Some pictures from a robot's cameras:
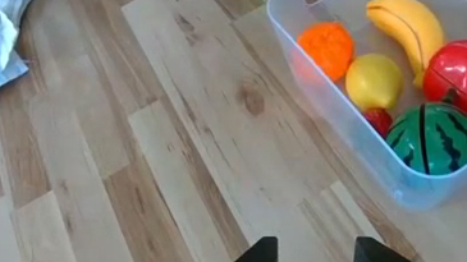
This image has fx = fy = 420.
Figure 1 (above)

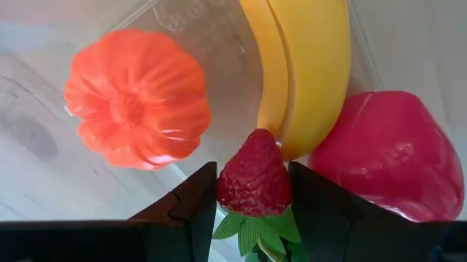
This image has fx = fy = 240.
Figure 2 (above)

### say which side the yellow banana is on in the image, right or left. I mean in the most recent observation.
Right.

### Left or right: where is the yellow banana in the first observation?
Right.

